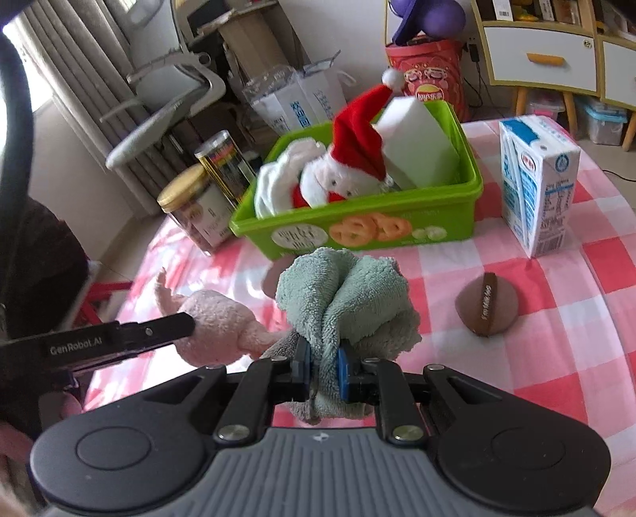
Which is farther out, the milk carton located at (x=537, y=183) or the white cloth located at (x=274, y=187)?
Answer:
The white cloth is the farther one.
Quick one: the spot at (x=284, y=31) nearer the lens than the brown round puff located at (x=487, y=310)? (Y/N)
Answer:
N
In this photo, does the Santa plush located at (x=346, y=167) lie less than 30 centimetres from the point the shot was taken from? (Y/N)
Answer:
Y
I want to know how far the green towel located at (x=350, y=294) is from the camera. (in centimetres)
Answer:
Somewhere near 12.7 centimetres.
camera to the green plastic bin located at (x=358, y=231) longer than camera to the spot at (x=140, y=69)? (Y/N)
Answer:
N
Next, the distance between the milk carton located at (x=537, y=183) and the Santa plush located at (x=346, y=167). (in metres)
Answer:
0.153 metres
